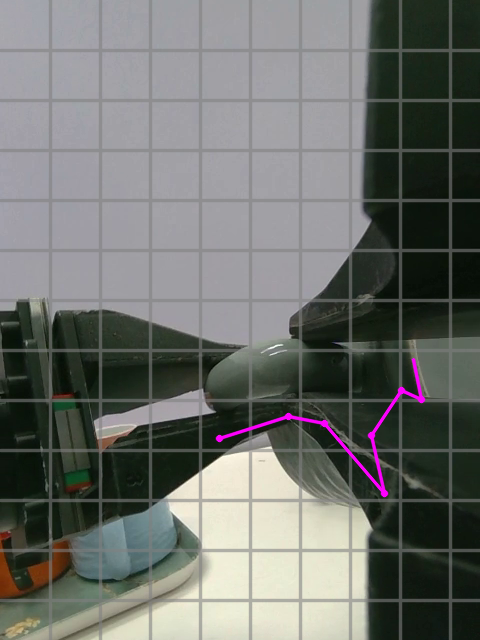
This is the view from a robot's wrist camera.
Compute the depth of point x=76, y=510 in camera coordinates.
Roughly 12.3 cm
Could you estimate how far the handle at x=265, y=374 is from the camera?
Roughly 12.5 cm
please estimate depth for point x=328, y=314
Roughly 9.9 cm
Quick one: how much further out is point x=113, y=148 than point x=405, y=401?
Roughly 62.3 cm
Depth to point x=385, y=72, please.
Roughly 3.5 cm
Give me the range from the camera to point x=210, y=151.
Roughly 74.9 cm
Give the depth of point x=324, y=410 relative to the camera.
Roughly 9.9 cm
